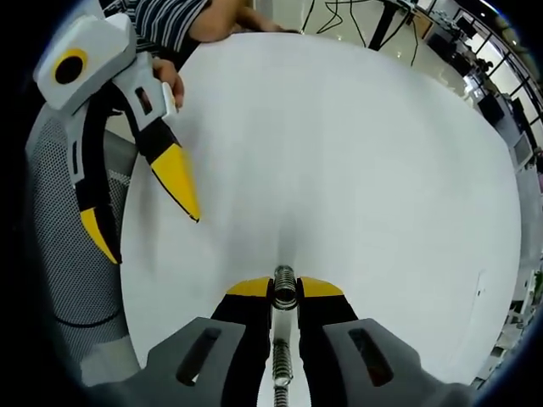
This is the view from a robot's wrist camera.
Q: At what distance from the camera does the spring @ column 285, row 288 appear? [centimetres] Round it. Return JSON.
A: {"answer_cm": 10}
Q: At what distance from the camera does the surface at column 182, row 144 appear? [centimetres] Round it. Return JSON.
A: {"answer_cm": 18}
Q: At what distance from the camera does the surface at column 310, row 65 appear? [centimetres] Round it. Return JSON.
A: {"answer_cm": 21}
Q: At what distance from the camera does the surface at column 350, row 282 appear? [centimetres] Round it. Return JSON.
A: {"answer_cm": 15}
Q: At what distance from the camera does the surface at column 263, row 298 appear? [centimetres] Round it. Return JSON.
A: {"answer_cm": 8}
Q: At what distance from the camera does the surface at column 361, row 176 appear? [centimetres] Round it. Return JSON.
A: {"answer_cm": 17}
